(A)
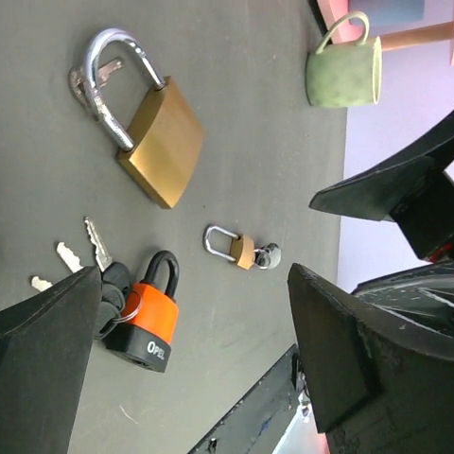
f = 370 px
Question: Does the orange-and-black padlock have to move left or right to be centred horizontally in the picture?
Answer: right

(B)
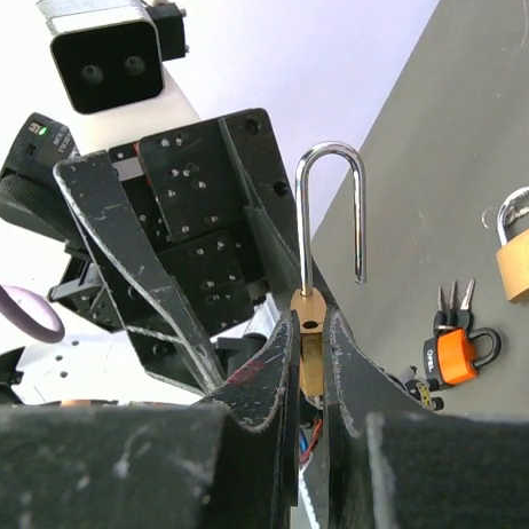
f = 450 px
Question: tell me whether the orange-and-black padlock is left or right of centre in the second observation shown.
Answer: right

